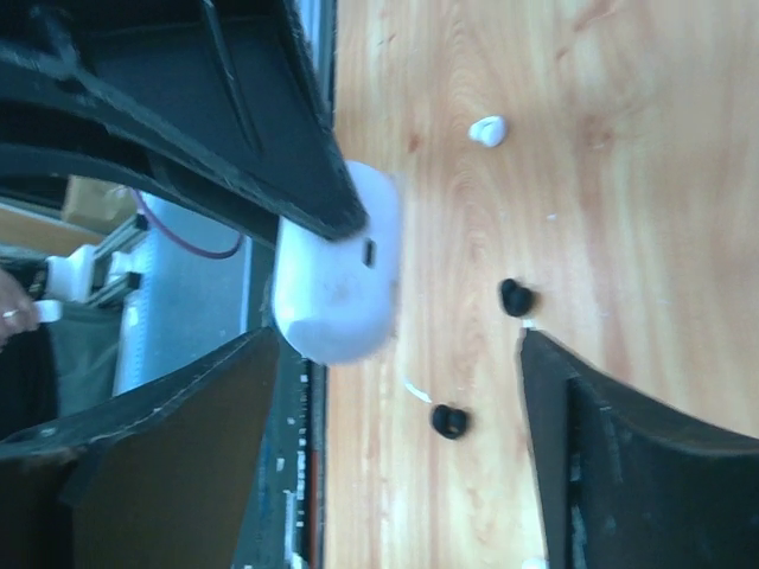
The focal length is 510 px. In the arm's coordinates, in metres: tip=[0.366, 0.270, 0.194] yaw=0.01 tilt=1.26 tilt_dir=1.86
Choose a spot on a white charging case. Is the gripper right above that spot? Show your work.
White charging case: pixel (335, 277)
Spot straight below the gripper: (620, 379)
Gap right in the picture ≈ -0.011 m
Gap up in the picture ≈ 0.019 m
Picture right, in the arm's axes = (cos(yaw), sin(yaw)) = (cos(0.01), sin(0.01)) = (1.000, 0.010)
Picture up, in the arm's axes = (-sin(yaw), cos(yaw)) = (-0.010, 1.000)
Move = gap right * picture right + gap up * picture up = -0.011 * (1.000, 0.010) + 0.019 * (-0.010, 1.000) = (-0.011, 0.019) m
Goal = tip + move = (0.366, 0.270) + (-0.011, 0.019) = (0.355, 0.289) m
Length of the move = sqrt((-0.011)^2 + 0.019^2) = 0.022 m
Lined up (within 0.02 m)? 0.022 >= 0.02, so no
